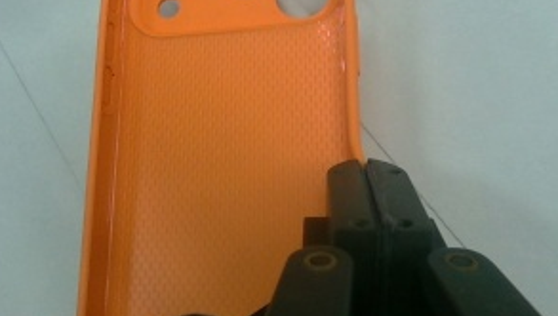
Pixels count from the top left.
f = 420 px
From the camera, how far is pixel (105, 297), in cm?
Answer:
Depth: 9.8 centimeters.
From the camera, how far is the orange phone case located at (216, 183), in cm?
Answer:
Depth: 10.3 centimeters.
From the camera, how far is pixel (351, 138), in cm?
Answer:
Depth: 9.9 centimeters.
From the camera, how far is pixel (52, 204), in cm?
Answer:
Depth: 15.7 centimeters.
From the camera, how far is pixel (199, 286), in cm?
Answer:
Depth: 9.7 centimeters.
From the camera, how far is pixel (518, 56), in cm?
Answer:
Depth: 12.9 centimeters.
